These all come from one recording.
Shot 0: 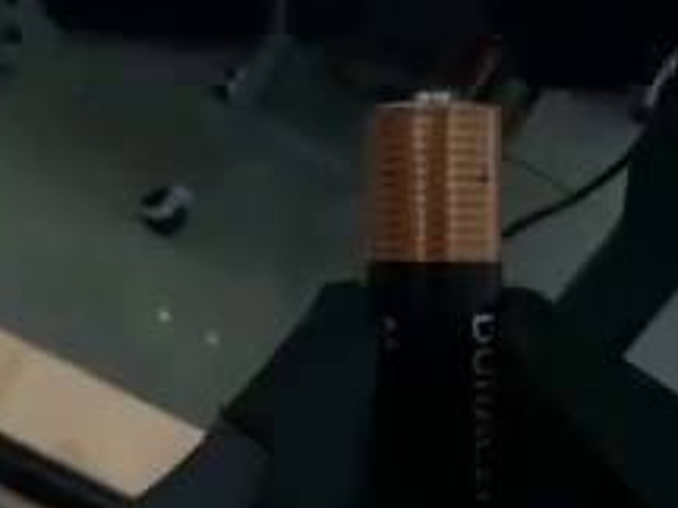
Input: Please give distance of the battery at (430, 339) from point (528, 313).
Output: Around 0.01 metres.
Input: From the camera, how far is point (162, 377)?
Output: Around 2.10 metres.
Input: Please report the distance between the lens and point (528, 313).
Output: Around 0.10 metres.
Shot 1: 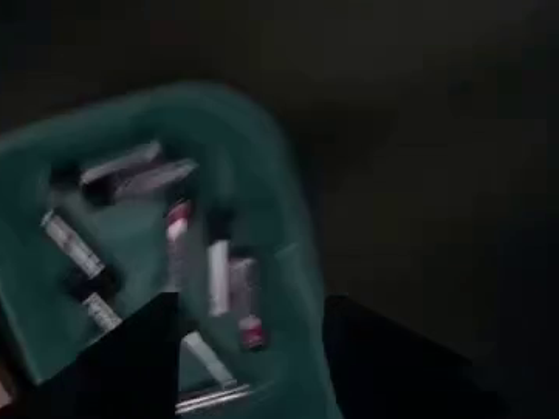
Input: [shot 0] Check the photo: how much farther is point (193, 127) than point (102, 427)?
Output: Around 2.49 metres.
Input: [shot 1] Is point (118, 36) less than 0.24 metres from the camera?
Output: Yes.
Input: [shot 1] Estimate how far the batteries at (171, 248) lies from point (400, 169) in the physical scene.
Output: Around 0.10 metres.
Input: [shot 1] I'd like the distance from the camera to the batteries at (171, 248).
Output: Around 0.18 metres.
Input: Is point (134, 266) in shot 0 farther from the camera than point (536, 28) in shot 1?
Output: Yes.
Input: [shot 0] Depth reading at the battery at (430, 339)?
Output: Around 0.10 metres.
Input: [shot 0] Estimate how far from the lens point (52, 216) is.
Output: Around 2.40 metres.
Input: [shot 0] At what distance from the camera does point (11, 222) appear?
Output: Around 2.30 metres.
